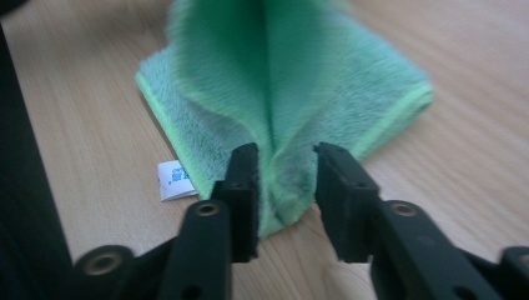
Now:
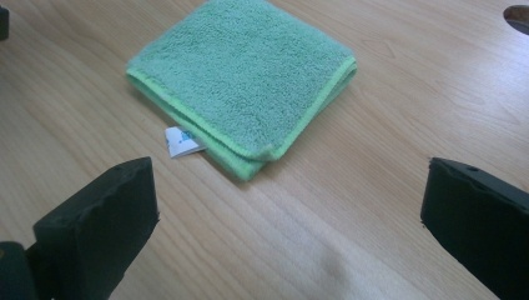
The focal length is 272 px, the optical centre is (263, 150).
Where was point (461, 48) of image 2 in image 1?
out of view
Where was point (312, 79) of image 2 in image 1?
moved
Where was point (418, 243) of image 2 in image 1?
out of view
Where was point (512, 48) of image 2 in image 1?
out of view
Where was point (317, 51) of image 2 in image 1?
moved
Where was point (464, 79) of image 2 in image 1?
out of view
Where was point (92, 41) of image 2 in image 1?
out of view
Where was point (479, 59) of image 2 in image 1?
out of view
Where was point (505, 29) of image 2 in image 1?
out of view
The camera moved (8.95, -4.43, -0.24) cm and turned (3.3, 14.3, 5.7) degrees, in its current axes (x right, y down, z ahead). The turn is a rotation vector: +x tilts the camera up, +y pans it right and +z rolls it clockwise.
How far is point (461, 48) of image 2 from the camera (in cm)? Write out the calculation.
In image 1: out of view, so can't triangulate
Depth by eye ≈ 23.3 cm
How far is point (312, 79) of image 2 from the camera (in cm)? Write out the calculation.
In image 1: it moved, so can't triangulate
Depth by eye ≈ 17.6 cm
